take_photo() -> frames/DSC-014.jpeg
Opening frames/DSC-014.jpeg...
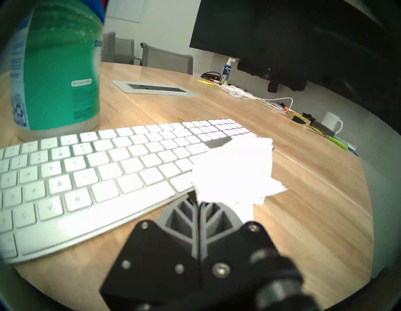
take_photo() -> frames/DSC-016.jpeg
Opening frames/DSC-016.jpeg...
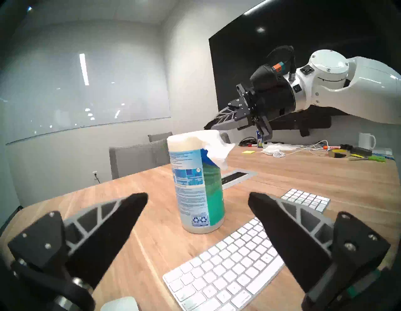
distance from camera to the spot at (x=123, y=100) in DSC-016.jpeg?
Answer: 243.4 centimetres
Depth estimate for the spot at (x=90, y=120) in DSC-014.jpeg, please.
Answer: 15.8 centimetres
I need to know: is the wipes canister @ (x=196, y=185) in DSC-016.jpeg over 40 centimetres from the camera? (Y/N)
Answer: N
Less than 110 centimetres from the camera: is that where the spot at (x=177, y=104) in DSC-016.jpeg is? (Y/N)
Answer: N
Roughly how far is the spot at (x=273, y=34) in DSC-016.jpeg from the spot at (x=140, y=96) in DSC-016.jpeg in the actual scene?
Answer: 226.2 centimetres
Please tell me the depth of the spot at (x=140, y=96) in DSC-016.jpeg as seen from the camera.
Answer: 258.5 centimetres
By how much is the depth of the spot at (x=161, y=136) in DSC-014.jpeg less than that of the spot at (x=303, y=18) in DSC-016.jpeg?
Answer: 56.4 centimetres
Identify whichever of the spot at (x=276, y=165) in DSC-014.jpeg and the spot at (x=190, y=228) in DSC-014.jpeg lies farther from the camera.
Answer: the spot at (x=276, y=165) in DSC-014.jpeg
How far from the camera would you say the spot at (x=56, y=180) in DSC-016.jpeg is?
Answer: 194.7 centimetres
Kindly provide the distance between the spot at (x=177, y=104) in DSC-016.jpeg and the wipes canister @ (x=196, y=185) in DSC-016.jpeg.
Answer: 255.6 centimetres
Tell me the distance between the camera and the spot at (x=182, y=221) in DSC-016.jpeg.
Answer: 33.6 centimetres
